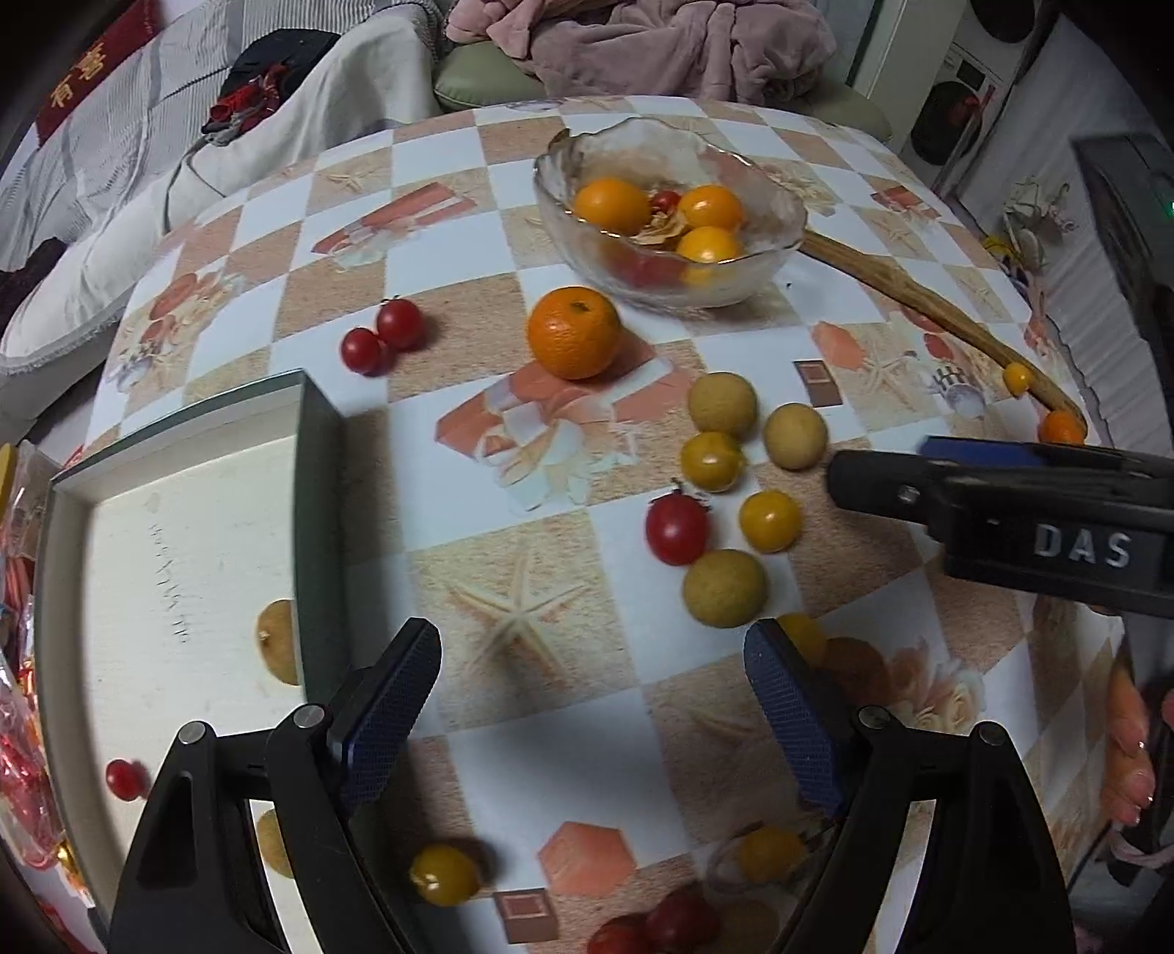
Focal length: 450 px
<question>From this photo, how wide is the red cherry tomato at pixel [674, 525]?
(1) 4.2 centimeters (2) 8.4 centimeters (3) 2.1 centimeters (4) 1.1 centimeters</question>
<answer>(3)</answer>
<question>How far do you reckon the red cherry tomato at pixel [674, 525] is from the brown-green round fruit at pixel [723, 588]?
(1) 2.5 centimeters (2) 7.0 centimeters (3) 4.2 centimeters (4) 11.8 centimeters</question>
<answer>(1)</answer>
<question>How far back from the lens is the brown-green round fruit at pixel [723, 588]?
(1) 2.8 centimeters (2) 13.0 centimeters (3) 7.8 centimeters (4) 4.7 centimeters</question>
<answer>(2)</answer>
